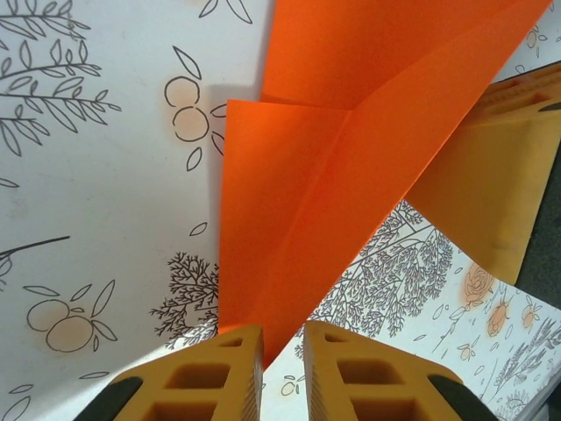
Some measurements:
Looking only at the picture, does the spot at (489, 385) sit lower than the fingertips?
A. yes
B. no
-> A.
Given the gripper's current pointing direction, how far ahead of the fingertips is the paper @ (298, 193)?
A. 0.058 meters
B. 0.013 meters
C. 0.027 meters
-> C.
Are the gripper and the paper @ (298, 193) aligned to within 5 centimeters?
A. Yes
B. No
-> A.
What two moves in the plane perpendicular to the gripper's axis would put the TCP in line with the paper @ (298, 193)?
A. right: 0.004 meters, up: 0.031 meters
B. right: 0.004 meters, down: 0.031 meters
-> A.
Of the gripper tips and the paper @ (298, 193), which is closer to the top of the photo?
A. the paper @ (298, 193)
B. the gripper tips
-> A.
